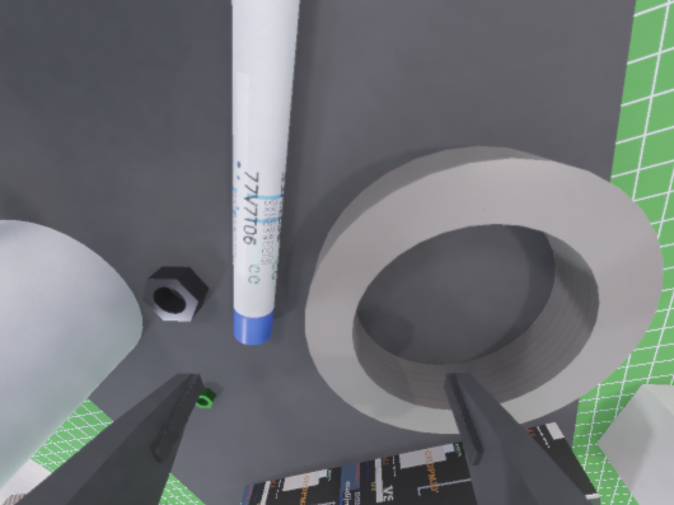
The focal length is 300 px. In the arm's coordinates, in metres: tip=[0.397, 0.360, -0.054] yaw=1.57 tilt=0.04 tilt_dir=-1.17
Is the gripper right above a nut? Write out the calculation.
Nut: at (171, 300)
Going straight down, the gripper lands at: (324, 365)
Error right in the picture: about -0.065 m
Error up in the picture: about 0.014 m
Picture right, in the arm's axes = (cos(yaw), sin(yaw)) = (cos(1.57), sin(1.57)) = (0.001, 1.000)
Picture up, in the arm's axes = (-sin(yaw), cos(yaw)) = (-1.000, 0.001)
Move = error right * picture right + error up * picture up = -0.065 * (0.001, 1.000) + 0.014 * (-1.000, 0.001) = (-0.014, -0.065) m
New position = tip + move = (0.397, 0.360) + (-0.014, -0.065) = (0.383, 0.295) m
Distance to move = sqrt((-0.014)^2 + (-0.065)^2) = 0.066 m
Lined up (within 0.02 m)? 0.066 >= 0.02, so no
